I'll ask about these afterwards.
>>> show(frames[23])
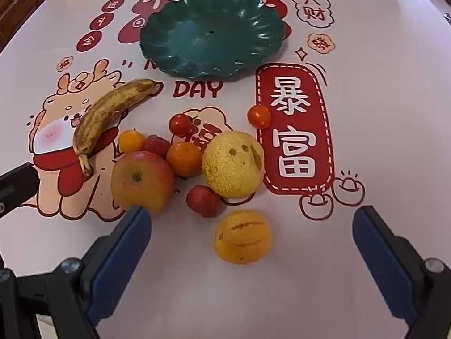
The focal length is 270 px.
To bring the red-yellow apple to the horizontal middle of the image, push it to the right.
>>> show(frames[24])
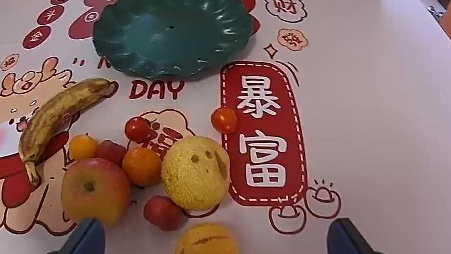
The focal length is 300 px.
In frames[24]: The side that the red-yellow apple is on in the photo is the left.
